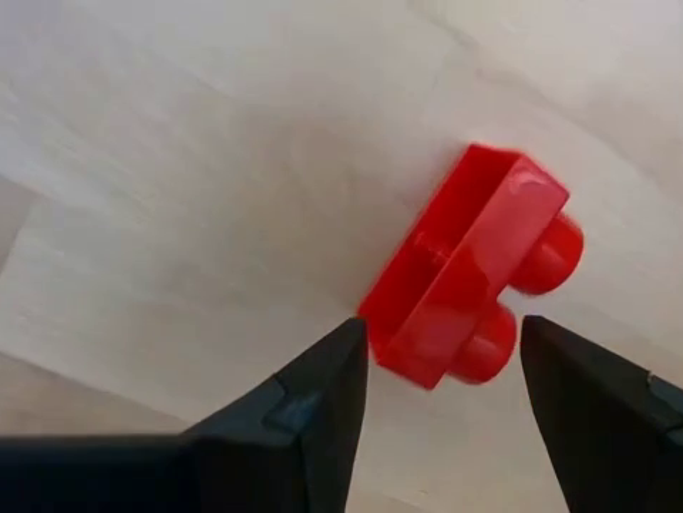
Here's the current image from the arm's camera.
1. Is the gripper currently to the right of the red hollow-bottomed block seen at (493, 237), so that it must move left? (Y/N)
N
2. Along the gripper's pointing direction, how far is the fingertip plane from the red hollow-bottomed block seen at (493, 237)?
About 0.015 m, forward only.
